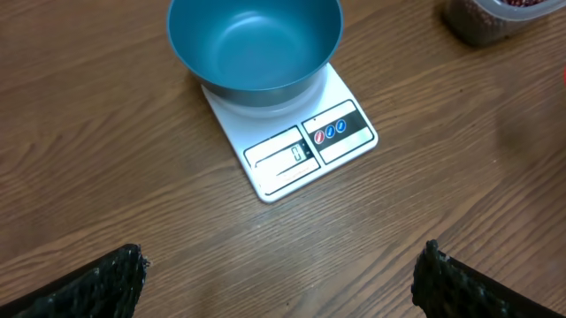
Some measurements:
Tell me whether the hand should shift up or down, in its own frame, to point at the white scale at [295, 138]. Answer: down
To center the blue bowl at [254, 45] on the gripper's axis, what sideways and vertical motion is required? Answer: left 1.4 in; up 1.7 in
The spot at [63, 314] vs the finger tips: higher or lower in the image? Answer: lower
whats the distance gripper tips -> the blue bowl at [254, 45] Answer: 11.7 in
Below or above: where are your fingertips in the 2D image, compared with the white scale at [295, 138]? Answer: below
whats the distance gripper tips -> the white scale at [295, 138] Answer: 9.2 in
